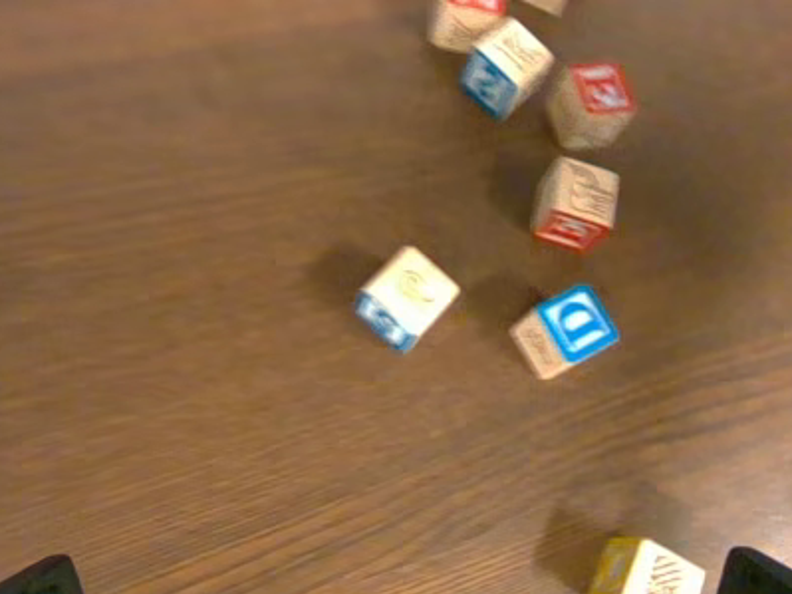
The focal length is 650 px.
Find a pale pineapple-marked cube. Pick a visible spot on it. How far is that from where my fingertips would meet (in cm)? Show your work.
Where the fingertips would meet: at (398, 587), depth ≈ 9.5 cm
Pale pineapple-marked cube: at (590, 108), depth ≈ 32.6 cm
Forward = object depth - fingertip depth = 32.6 - 9.5 = 23.1 cm
Right of the fingertips ≈ 9.5 cm
Down from the fingertips ≈ -16.1 cm
Total distance = √(forward² + right² + down²) = √(23.1² + 9.5² + (-16.1)²) = 29.7 cm
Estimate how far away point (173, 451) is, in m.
0.272
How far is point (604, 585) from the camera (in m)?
0.279
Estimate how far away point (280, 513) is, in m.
0.274
